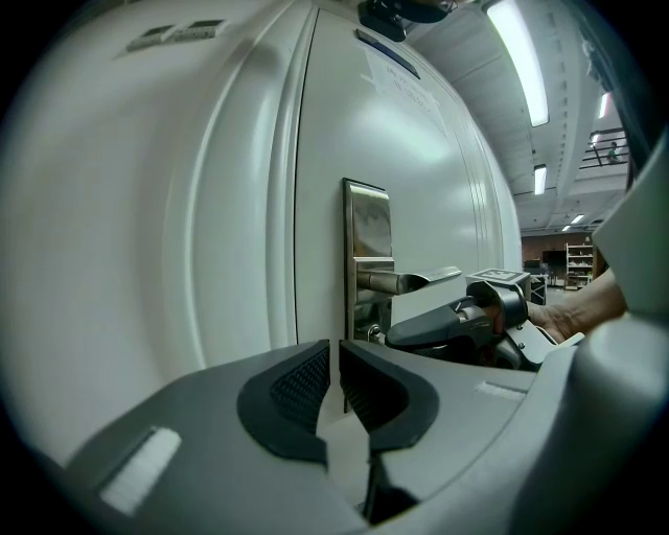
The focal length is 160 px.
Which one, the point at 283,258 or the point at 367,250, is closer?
the point at 283,258

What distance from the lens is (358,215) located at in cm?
18.2

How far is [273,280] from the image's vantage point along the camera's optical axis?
0.463 feet

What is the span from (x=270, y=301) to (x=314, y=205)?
110mm

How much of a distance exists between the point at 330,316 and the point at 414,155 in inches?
12.86

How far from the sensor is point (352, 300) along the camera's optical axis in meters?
0.180

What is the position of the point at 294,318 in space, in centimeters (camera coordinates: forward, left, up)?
(15.4, 4.2, -5.5)

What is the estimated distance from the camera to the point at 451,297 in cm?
31.1

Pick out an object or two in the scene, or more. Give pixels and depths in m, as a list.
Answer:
- handle (413,280): 0.151 m
- plate (366,251): 0.186 m

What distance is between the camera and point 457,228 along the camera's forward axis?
0.329 m

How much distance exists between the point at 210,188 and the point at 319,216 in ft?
0.356

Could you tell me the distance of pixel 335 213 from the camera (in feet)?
0.583

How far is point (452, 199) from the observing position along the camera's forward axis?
321mm

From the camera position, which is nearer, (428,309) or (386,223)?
(386,223)

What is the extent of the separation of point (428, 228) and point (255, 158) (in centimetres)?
28.6

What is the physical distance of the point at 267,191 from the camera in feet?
0.444

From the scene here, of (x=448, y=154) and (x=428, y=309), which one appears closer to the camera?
(x=428, y=309)

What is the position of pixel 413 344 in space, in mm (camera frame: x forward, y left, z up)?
(126, -71, -73)
